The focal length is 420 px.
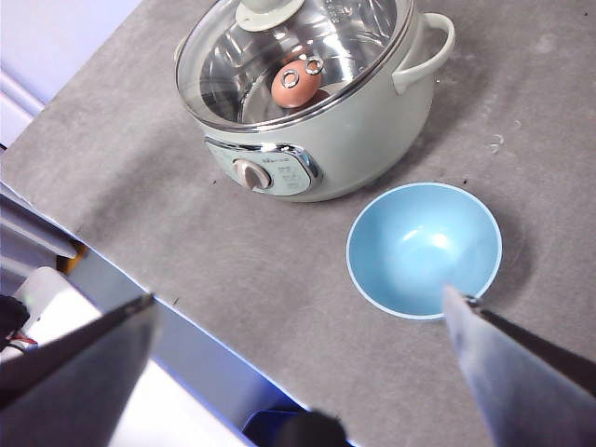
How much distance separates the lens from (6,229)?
1448 millimetres

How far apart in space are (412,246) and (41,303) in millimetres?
490

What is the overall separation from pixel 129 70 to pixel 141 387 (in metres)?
0.552

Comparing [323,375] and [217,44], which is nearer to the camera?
[323,375]

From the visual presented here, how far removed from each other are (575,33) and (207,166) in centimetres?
45.0

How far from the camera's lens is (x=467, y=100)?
0.456 metres

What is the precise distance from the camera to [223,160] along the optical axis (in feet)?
1.357

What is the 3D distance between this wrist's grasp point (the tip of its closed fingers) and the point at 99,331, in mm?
59

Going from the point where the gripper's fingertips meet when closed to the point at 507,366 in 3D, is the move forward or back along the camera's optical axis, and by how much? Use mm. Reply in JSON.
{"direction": "back", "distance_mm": 33}

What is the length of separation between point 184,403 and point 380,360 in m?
0.204

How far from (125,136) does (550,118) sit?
57.2 cm

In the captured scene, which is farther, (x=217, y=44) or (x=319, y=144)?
(x=217, y=44)

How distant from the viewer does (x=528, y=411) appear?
0.094 metres

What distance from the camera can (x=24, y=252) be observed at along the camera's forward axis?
58.93 inches

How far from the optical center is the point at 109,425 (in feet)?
0.338

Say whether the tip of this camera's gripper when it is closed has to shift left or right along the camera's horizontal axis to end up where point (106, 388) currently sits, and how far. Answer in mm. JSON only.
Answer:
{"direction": "left", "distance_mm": 47}

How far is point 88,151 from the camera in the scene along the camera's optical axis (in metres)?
0.666

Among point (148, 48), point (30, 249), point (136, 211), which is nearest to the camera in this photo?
point (136, 211)

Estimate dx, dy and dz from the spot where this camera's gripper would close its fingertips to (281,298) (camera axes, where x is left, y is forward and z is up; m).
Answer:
(0.024, 0.288, -0.051)

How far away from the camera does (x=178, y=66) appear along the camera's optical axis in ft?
1.436

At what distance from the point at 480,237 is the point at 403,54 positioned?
0.163 metres

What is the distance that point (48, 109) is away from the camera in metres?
0.782

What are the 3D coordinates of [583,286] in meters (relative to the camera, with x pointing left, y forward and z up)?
(-0.218, 0.331, -0.050)

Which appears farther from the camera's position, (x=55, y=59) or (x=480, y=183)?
(x=55, y=59)

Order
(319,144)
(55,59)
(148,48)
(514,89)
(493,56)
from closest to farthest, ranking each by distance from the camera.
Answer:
(319,144) < (514,89) < (493,56) < (148,48) < (55,59)

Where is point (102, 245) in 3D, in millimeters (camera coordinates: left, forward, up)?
(264, 549, -30)

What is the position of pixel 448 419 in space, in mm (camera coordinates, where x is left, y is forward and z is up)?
(-108, 321, -150)
